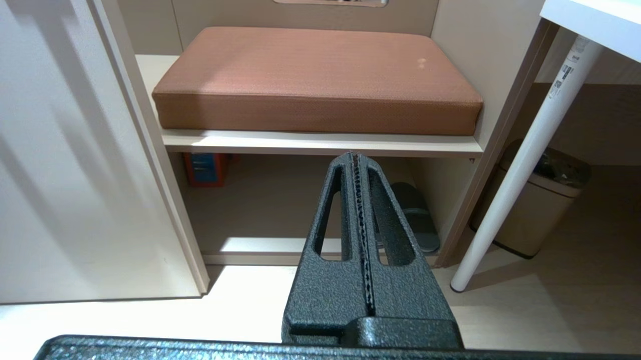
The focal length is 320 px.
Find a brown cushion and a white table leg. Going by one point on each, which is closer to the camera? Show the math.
Brown cushion: at (257, 78), depth ≈ 70.4 cm
White table leg: at (584, 53), depth ≈ 47.9 cm
Comparison: 47.9 < 70.4
Closer to the camera: white table leg
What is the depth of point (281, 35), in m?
0.926
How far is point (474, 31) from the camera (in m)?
0.739
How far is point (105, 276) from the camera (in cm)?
77.9
